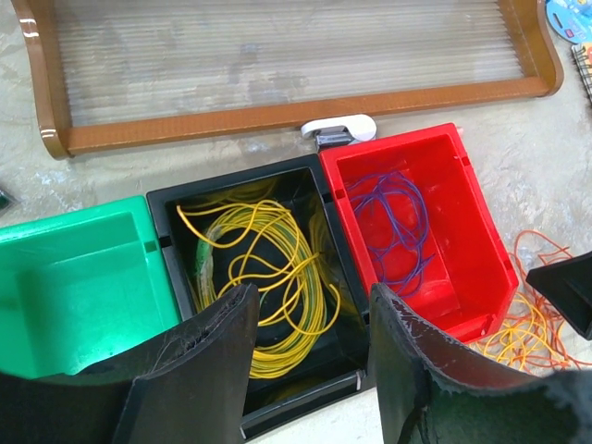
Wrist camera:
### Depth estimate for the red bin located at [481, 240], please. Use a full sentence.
The red bin located at [481, 240] lies at roughly 30.7 centimetres from the camera.

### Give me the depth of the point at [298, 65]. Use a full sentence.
The depth of the point at [298, 65] is 39.5 centimetres.

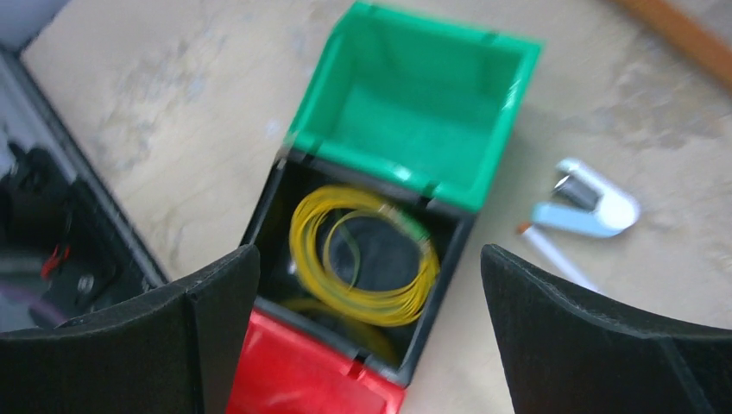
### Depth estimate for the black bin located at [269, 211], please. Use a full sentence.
The black bin located at [269, 211] lies at roughly 31.5 centimetres from the camera.

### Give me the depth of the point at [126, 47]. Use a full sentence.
The depth of the point at [126, 47] is 43.7 centimetres.

